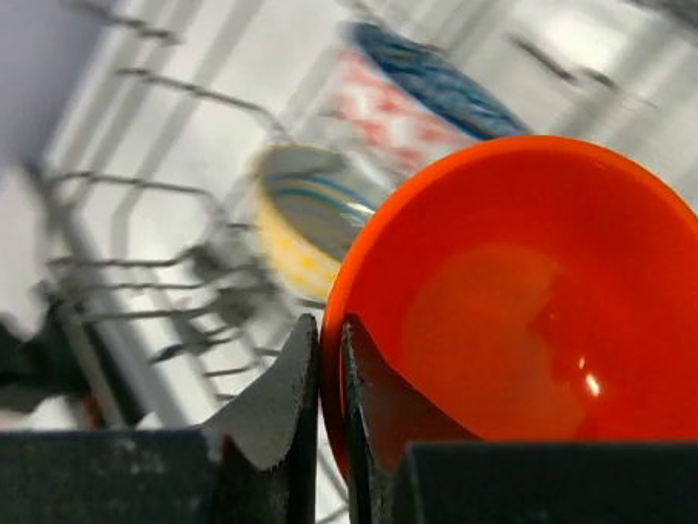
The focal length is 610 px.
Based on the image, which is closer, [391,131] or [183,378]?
[391,131]

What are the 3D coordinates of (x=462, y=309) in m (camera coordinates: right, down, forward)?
(0.034, 0.014, 0.182)

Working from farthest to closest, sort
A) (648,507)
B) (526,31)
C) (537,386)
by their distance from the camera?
(526,31) > (537,386) > (648,507)

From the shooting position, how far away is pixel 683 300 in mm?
164

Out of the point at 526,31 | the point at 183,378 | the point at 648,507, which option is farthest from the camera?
the point at 183,378

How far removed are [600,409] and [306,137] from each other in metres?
0.327

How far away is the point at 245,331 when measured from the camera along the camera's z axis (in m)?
0.486

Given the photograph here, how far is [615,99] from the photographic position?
330 millimetres

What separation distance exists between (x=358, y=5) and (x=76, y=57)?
36.2 centimetres

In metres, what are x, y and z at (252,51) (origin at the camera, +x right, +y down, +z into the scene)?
(-0.079, -0.173, 0.490)

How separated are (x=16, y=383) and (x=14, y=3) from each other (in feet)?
1.301

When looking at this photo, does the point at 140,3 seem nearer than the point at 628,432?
No

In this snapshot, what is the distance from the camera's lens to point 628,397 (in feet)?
0.584

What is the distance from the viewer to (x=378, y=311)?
17.0 centimetres

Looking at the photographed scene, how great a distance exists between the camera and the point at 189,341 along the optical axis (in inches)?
20.76

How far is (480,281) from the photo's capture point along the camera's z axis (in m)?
0.182

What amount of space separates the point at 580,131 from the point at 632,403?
0.207 m

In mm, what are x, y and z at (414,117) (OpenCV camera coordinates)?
(29, -65, 272)

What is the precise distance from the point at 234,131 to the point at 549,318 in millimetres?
376

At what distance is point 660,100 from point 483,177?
8.53 inches

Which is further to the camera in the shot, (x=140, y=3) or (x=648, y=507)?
(x=140, y=3)

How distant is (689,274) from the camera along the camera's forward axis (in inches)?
6.31

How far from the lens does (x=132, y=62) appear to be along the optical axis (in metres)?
0.577
